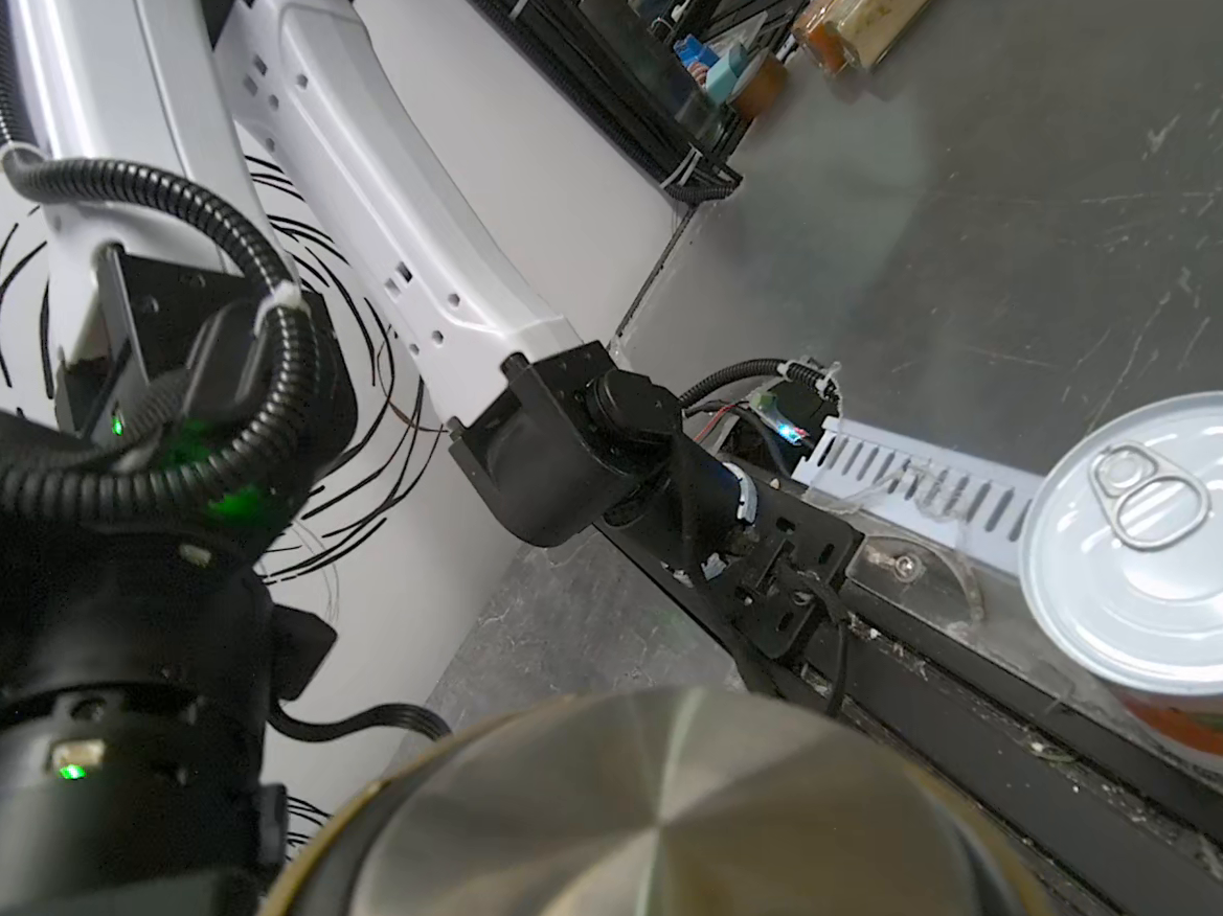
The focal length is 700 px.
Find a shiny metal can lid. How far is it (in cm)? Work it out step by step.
Pixel: (1215, 523)
Opposite edges: (1212, 392), (1212, 693)
Size in the image = 693 - 392 = 301 px
True size ≈ 7.3 cm
Depth = focal length * true size / size in the image = 700 * 7.3 / 301 = 17.0 cm
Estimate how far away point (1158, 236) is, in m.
0.287
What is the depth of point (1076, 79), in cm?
36.5
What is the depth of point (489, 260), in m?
0.312
